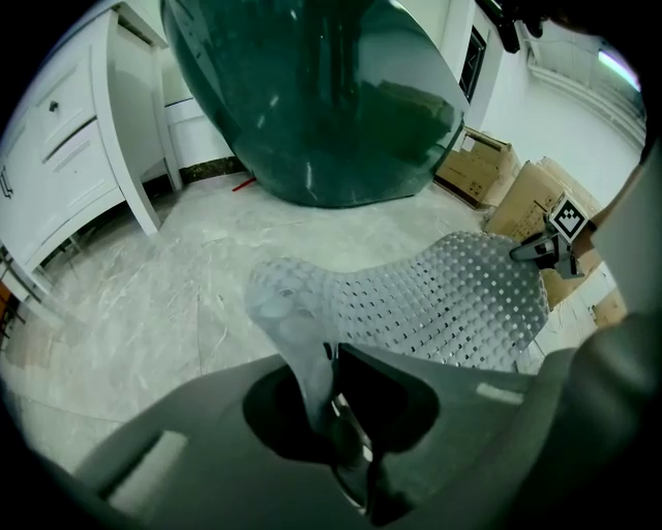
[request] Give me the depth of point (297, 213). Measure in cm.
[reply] Around 47.2 centimeters.
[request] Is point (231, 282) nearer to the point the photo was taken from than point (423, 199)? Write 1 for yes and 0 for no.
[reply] 1
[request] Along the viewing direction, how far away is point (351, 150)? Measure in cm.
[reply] The camera is 33.2 centimeters from point (351, 150).
